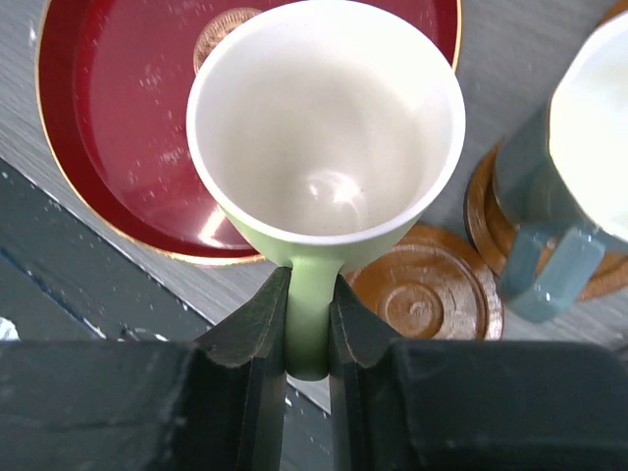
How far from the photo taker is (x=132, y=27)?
29.7cm

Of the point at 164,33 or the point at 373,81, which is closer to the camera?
the point at 373,81

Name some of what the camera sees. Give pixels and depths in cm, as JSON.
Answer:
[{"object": "red tray", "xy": [107, 128], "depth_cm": 29.5}, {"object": "coaster", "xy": [479, 211], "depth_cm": 23.4}]

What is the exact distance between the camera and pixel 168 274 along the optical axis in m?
0.282

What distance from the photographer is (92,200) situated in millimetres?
270

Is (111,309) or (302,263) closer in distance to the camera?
(302,263)

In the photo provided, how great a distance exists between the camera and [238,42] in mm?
119

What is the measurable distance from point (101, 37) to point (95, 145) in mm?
88

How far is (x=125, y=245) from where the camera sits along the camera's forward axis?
0.291 meters

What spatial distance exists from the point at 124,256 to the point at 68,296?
0.186 ft

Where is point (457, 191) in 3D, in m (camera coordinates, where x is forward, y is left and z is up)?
(0.246, -0.091, 0.028)

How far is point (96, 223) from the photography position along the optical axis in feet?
0.973

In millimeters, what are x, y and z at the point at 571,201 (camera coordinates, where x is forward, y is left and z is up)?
(125, -84, 11)

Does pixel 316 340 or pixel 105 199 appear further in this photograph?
pixel 105 199

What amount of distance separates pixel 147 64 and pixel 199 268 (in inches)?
6.39

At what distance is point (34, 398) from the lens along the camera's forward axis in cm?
3.0

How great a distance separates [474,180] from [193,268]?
0.199 m

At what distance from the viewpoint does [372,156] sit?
0.159m
